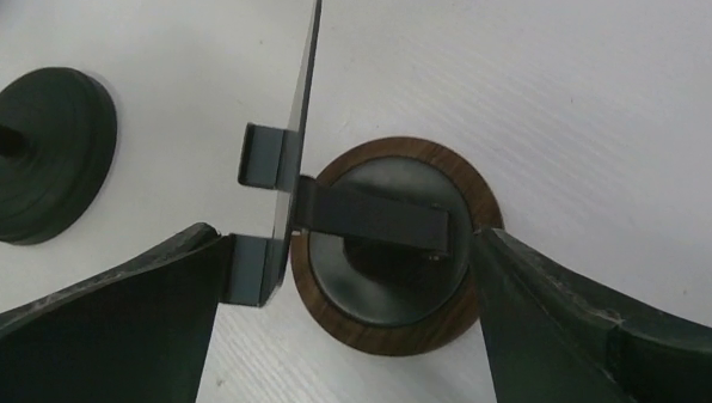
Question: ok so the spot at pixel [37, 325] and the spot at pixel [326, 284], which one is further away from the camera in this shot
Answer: the spot at pixel [326, 284]

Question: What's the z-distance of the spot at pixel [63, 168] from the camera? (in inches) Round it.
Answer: around 11 inches

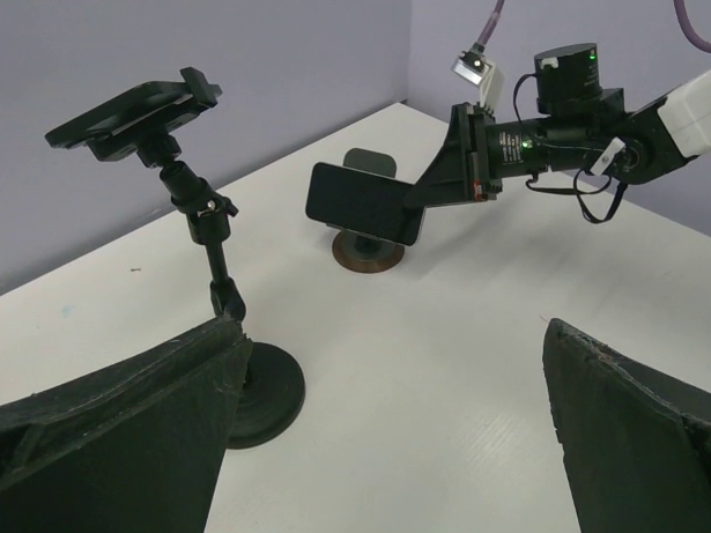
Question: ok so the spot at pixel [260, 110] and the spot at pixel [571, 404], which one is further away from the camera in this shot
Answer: the spot at pixel [260, 110]

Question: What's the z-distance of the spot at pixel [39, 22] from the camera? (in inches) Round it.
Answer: around 21 inches

